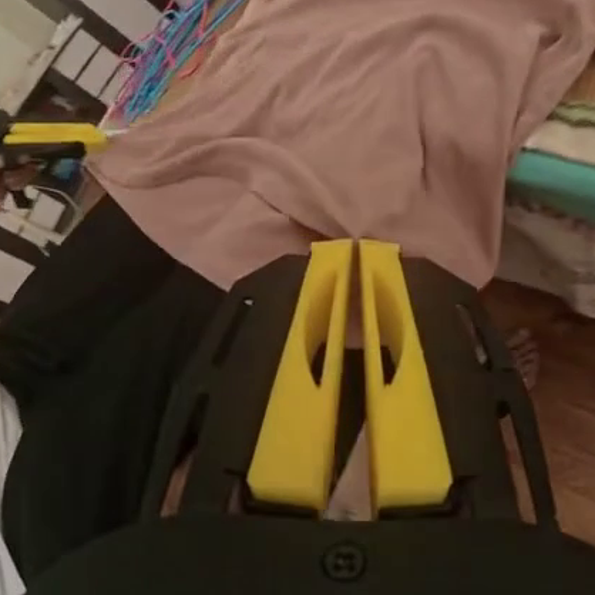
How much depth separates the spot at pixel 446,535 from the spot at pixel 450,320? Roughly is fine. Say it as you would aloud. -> four centimetres
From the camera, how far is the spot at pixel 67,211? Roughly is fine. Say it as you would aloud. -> two hundred seventy-four centimetres
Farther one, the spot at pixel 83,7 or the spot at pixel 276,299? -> the spot at pixel 83,7
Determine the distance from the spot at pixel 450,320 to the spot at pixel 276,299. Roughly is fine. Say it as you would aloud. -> four centimetres
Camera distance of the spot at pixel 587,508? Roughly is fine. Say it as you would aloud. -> forty-six centimetres
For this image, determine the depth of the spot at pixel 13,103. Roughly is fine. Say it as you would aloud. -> two hundred forty centimetres
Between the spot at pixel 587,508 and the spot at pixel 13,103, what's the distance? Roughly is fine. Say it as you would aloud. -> three hundred seventy centimetres
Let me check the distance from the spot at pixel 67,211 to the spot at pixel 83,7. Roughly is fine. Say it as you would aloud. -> one hundred fifty-nine centimetres
